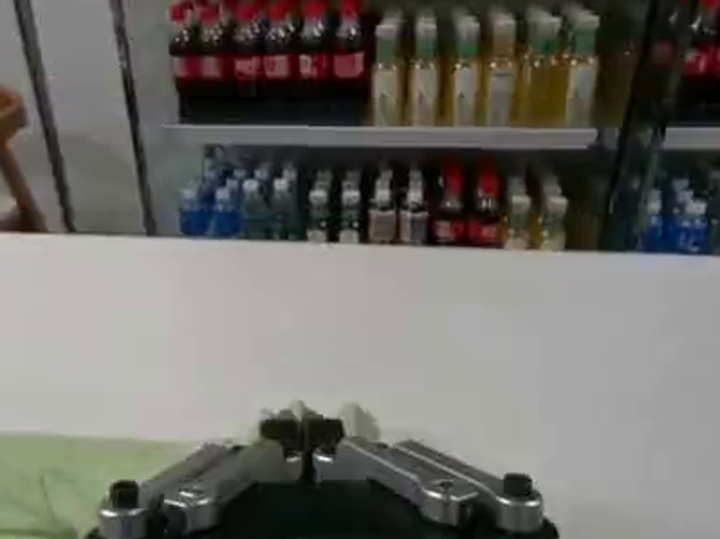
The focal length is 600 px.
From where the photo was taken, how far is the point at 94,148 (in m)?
1.960

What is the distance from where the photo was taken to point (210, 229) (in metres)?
1.396

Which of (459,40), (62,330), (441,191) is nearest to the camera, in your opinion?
(62,330)

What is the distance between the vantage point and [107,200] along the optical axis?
80.70 inches

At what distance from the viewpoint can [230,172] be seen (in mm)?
1497

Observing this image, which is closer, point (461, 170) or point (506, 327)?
point (506, 327)

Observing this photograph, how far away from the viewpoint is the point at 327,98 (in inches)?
50.68

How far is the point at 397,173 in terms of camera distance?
57.67 inches

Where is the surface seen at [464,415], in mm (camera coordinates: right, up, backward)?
(64, -91, -378)

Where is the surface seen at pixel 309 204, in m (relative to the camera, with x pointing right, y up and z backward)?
(-0.123, 0.151, -1.414)

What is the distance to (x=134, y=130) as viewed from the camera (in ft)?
3.942

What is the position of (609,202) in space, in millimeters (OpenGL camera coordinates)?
(469, 125, -1210)

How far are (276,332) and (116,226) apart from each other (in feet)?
6.066

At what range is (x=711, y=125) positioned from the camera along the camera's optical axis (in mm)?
1214

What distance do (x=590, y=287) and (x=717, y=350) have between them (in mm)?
105

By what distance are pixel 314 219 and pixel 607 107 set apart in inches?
24.35

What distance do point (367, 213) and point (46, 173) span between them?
4.283 ft

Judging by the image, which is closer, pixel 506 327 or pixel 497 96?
pixel 506 327

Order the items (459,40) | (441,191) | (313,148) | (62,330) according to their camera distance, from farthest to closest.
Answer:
(313,148), (441,191), (459,40), (62,330)

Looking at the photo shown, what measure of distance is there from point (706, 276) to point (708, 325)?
0.277 feet

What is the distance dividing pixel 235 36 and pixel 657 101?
803mm

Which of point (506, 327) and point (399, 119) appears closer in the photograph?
point (506, 327)

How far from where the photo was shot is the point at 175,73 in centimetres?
125.7
